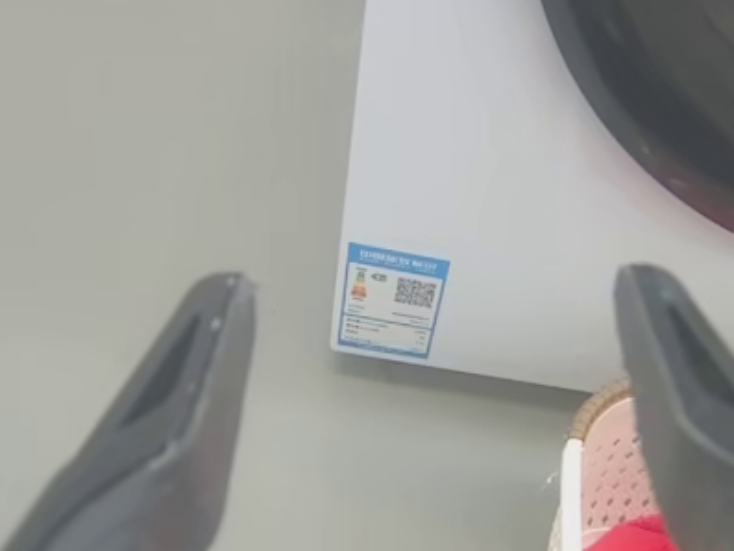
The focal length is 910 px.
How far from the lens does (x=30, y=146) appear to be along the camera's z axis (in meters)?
0.88

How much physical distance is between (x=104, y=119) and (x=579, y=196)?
54.5 centimetres

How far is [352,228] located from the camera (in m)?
0.59

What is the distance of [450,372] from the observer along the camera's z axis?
727mm

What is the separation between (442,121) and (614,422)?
0.683ft

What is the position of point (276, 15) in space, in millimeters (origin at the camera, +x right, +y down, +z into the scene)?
(-101, -304, 1074)

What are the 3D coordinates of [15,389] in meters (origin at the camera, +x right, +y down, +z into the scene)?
(-0.250, 0.083, 0.689)

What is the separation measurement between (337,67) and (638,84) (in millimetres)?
601

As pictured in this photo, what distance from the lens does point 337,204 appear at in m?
0.85

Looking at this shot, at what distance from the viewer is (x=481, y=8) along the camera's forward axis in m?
0.46

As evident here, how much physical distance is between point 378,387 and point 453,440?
7.3 centimetres

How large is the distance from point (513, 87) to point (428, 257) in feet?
0.50

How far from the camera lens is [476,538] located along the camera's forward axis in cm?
62.8

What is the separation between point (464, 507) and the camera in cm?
64.4

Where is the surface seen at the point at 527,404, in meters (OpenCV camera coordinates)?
(0.130, 0.102, 0.711)

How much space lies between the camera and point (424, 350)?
680 mm

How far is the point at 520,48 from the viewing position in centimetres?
46.9

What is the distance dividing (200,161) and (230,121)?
0.07 meters
